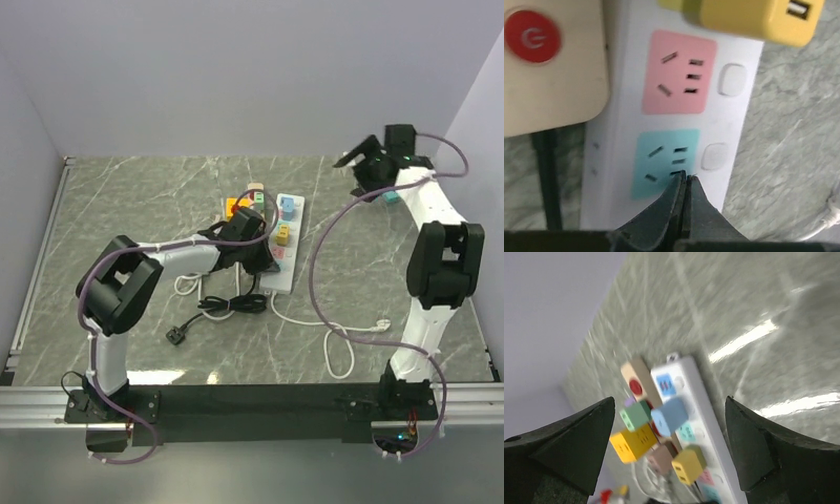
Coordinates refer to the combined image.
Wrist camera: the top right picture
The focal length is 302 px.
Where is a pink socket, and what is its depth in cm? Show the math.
Pixel: (679, 72)
Opposite edges: (673, 114), (685, 34)
Size in the image = √((685 - 673)² + (114 - 34)²) = 81 px
Physical size ≈ 3.4 cm
Distance = focal length × physical size / size in the image = 302 × 3.4 / 81 = 12.7 cm
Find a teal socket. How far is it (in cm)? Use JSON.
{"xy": [664, 160], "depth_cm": 14.1}
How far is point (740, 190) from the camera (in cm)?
24.4
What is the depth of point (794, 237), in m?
0.351
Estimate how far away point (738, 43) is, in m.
0.142
